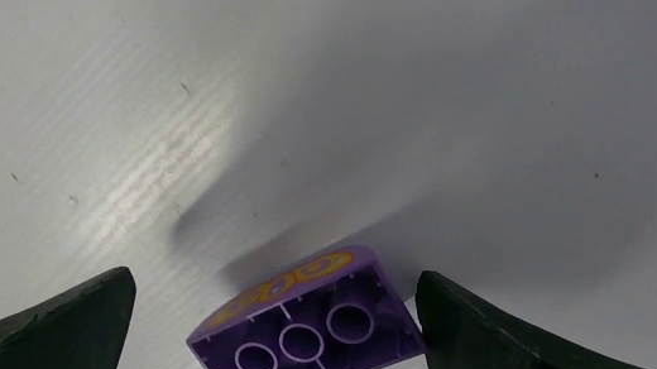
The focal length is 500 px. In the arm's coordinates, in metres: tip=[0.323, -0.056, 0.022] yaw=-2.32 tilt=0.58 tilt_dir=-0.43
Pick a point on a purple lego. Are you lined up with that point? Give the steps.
Purple lego: at (308, 336)
Spot straight below the gripper: (273, 281)
Error right in the picture ≈ 0.014 m
Error up in the picture ≈ -0.009 m
Picture right, in the arm's axes = (cos(yaw), sin(yaw)) = (cos(-2.32), sin(-2.32)) = (-0.681, -0.732)
Picture up, in the arm's axes = (-sin(yaw), cos(yaw)) = (0.732, -0.681)
Move = error right × picture right + error up × picture up = 0.014 × (-0.681, -0.732) + (-0.009) × (0.732, -0.681) = (-0.016, -0.004) m
New position = tip + move = (0.323, -0.056) + (-0.016, -0.004) = (0.307, -0.060) m
Length of the move = √((-0.016)² + (-0.004)²) = 0.016 m
Lined up (within 0.02 m)? 0.016 < 0.02, so yes
